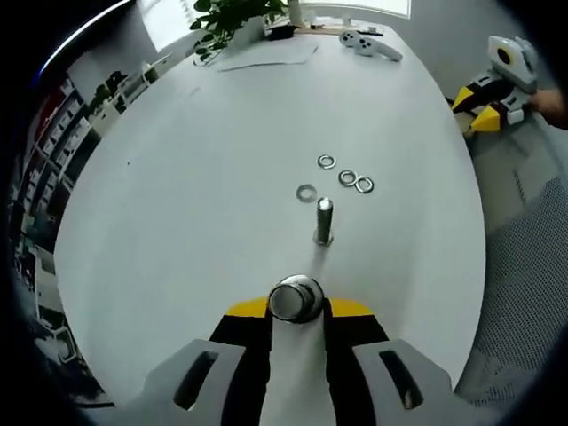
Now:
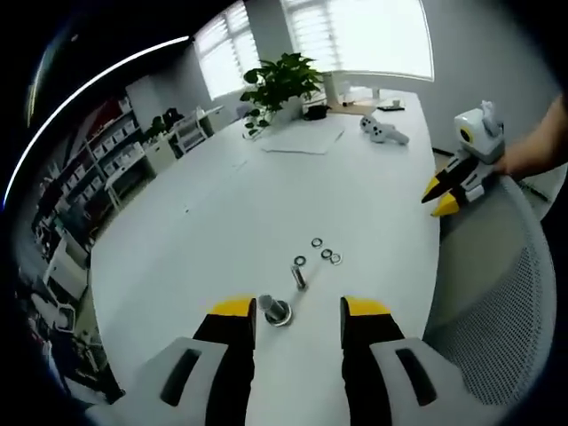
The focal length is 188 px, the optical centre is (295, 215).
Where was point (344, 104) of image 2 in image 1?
[313, 27]
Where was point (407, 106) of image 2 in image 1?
[386, 32]
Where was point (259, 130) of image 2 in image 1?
[213, 54]
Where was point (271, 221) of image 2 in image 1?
[244, 142]
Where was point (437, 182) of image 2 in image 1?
[471, 93]
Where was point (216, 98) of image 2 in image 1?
[162, 48]
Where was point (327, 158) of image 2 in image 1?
[307, 67]
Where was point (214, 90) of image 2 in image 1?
[160, 42]
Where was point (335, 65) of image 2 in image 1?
out of view
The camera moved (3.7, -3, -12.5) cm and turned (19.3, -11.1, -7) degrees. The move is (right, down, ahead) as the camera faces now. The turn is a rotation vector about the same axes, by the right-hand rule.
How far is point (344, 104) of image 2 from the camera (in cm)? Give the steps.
Same point in image 1: (313, 27)
Lens distortion: too large to triangulate
Estimated depth ≈ 90.8 cm
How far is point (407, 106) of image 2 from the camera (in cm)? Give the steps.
Same point in image 1: (386, 32)
Lens distortion: too large to triangulate
Estimated depth ≈ 84.4 cm
